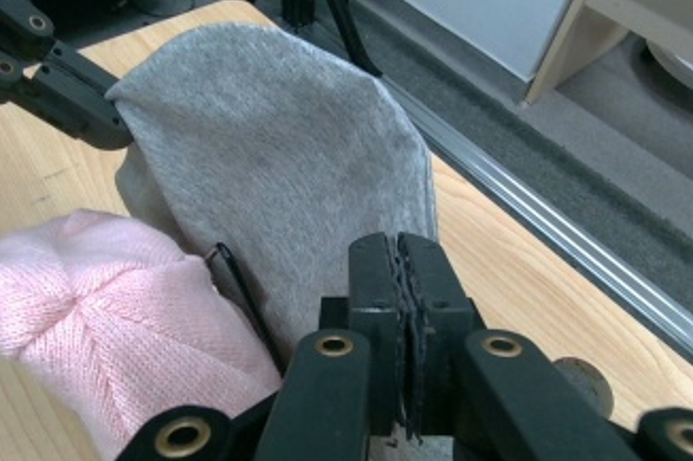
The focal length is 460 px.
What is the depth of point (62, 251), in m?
0.143
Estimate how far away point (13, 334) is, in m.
0.114
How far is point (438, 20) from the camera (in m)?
1.463
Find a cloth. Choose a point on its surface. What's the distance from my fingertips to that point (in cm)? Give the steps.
Where the fingertips would meet: at (388, 268), depth ≈ 11.2 cm
Cloth: at (98, 306), depth ≈ 12.7 cm
Forward = object depth - fingertip depth = 12.7 - 11.2 = 1.5 cm
Right of the fingertips ≈ -7.9 cm
Down from the fingertips ≈ 1.1 cm
Straight-line distance = √(forward² + right² + down²) = √(1.5² + (-7.9)² + 1.1²) = 8.1 cm
